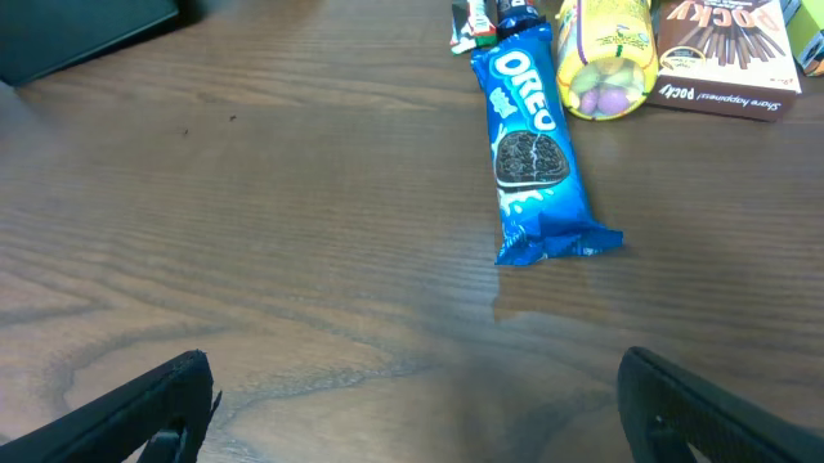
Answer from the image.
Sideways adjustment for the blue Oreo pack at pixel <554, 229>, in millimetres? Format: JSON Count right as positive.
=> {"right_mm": 68}
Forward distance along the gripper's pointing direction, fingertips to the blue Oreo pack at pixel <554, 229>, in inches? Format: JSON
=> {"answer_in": 4.2}
